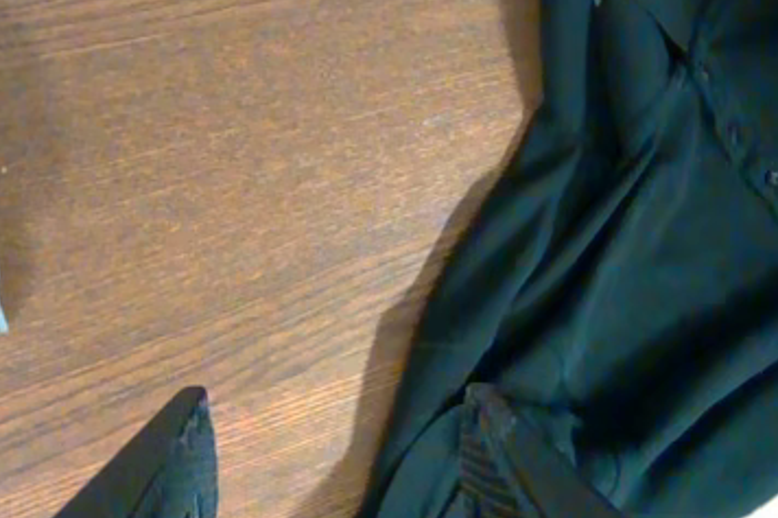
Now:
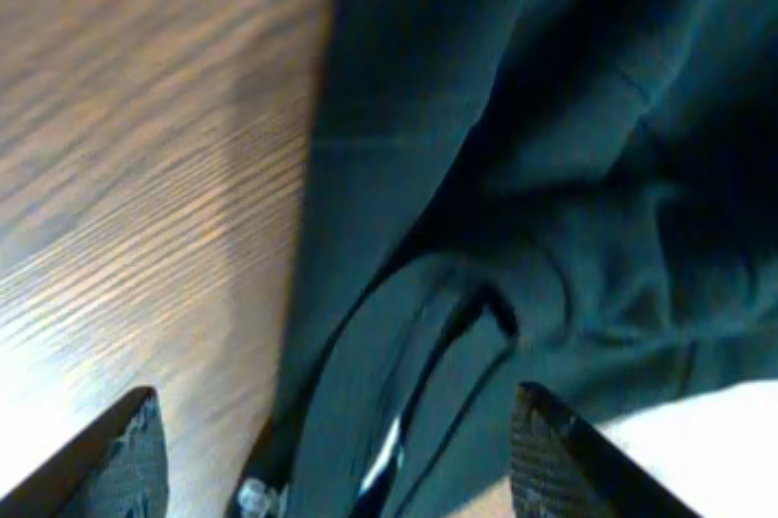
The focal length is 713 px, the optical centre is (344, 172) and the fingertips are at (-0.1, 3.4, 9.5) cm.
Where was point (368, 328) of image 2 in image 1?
[422, 453]
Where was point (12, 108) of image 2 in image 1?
[297, 310]
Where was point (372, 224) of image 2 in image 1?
[433, 388]
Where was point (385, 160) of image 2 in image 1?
[446, 355]
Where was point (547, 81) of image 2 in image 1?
[521, 351]
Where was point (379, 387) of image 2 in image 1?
[421, 502]
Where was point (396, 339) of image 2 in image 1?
[435, 470]
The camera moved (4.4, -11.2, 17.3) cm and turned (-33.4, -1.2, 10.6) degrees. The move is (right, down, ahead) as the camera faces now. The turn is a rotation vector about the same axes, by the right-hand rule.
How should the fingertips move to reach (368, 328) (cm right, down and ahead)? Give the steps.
In image 1: (422, 453)
Lens distortion: small
With the camera's turn undone = (422, 453) rotated by (33.4, 1.2, -10.6) degrees = (444, 5)
Shift in y = 5 - 328 = -323 px
Pixels from centre = 5 - 172 = -167 px
Depth = (focal length * move down - pixels from centre * move ahead) / shift = (713 * (-11.2) - (-167) * 17.3) / (-323) = (-7985.6 - (-2889.1)) / (-323) = -5096.5 / (-323) = 15.8 cm
Right of the camera = (x - centre x) * depth / focal length = (368 - 344) * 15.8 / 713 = 0.5 cm
Down from the camera = (y - centre y) * depth / focal length = (328 - 172) * 15.8 / 713 = 3.5 cm
From the fingertips = (right, down, depth) - fingertips = (0.5, 3.5, 15.8) - (-0.1, 3.4, 9.5) = (0.6, 0.1, 6.3) cm
Would the fingertips close on that exact spot? no
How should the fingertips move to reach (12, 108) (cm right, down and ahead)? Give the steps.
In image 1: (297, 310)
Lens distortion: small
With the camera's turn undone = (297, 310) rotated by (33.4, 1.2, -10.6) degrees = (297, -114)
Shift in x = 297 - 12 = 285 px
Pixels from centre = 297 - 344 = -47 px
Depth = (focal length * move right - pixels from centre * move ahead) / shift = (713 * 4.4 - (-47) * 17.3) / 285 = (3137.2 - (-813.1)) / 285 = 3950.3 / 285 = 13.9 cm
Right of the camera = (x - centre x) * depth / focal length = (12 - 344) * 13.9 / 713 = -6.5 cm
Down from the camera = (y - centre y) * depth / focal length = (108 - 172) * 13.9 / 713 = -1.2 cm
From the fingertips = (right, down, depth) - fingertips = (-6.5, -1.2, 13.9) - (-0.1, 3.4, 9.5) = (-6.4, -4.6, 4.4) cm
Would the fingertips close on that exact spot? no
